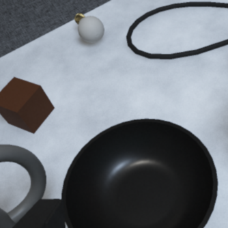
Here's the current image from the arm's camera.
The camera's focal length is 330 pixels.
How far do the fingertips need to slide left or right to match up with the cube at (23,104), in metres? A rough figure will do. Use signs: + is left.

+0.11

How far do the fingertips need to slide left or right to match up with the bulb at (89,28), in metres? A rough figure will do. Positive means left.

+0.07

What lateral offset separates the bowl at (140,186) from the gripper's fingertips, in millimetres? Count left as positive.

+17

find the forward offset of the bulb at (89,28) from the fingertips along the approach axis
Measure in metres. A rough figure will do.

0.23

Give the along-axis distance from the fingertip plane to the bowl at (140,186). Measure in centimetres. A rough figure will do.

11

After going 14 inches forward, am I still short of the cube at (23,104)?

Nope.

